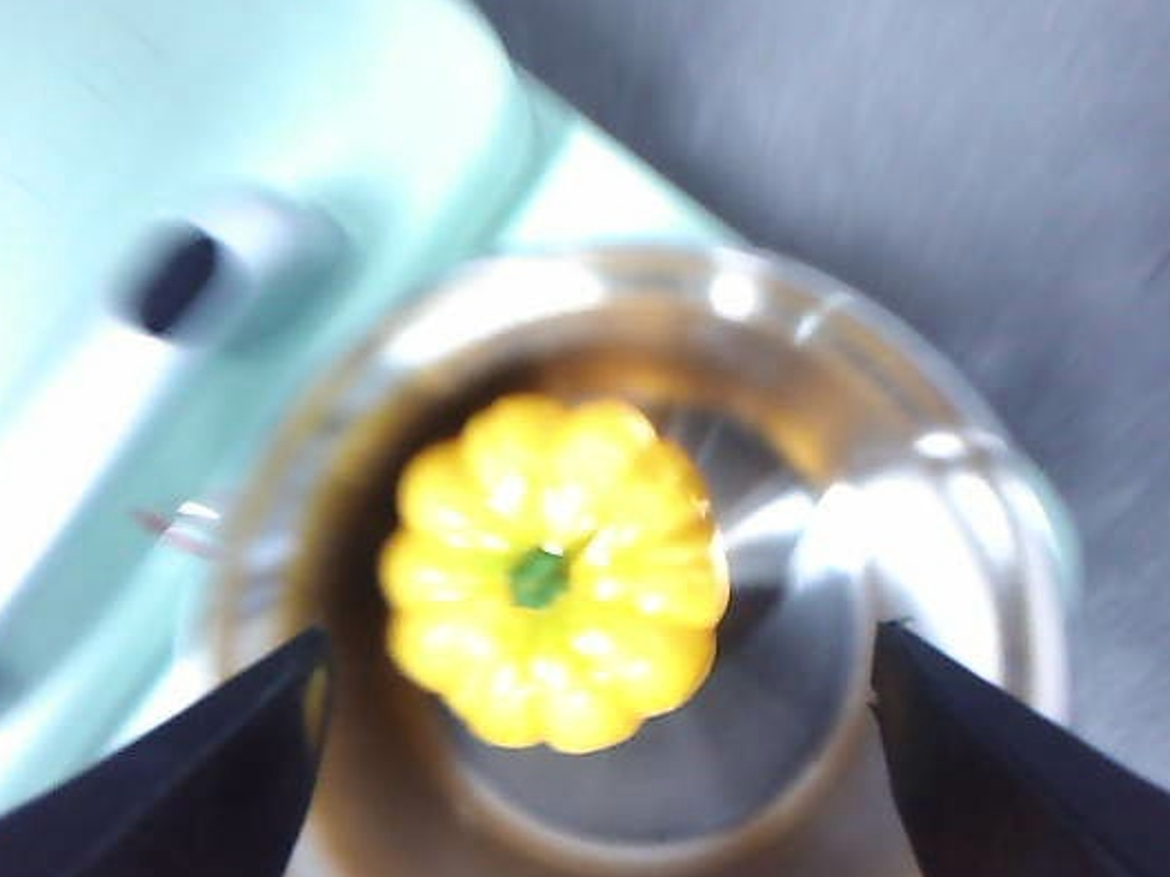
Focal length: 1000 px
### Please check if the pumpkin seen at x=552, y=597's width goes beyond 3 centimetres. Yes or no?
Yes.

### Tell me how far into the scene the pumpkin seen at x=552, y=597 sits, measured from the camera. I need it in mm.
Somewhere near 211 millimetres.

